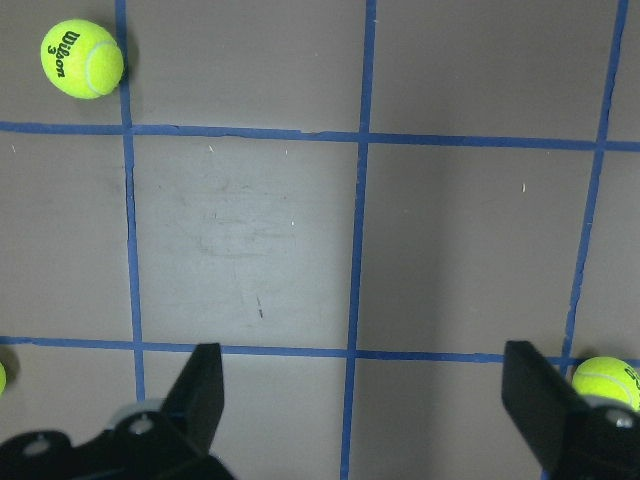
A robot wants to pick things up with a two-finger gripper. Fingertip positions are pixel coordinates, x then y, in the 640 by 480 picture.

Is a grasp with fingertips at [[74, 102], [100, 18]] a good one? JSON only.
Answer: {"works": true}

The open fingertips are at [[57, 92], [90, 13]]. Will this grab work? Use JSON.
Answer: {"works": true}

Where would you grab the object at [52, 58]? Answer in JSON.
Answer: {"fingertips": [[78, 109], [95, 11]]}

